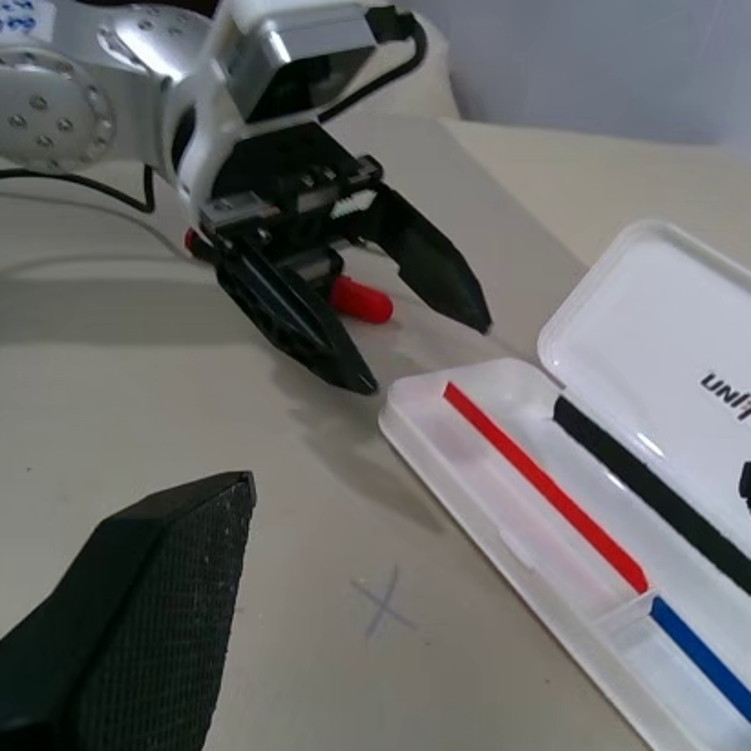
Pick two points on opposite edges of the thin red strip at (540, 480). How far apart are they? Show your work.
Real size ≈ 12.8 cm
Opposite edges: (446, 386), (647, 588)
Apparent size = √((647 − 446)² + (588 − 386)²) = 285 px
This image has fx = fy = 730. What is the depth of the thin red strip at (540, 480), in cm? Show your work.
Distance from the camera = focal length × real size ÷ apparent size = 730 × 12.8 ÷ 285 = 32.8 cm
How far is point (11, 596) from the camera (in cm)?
21.6
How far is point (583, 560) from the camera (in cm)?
28.3
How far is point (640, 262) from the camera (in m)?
0.335
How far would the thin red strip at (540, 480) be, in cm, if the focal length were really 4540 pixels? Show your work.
Distance from the camera = focal length × real size ÷ apparent size = 4540 × 12.8 ÷ 285 = 203.9 cm
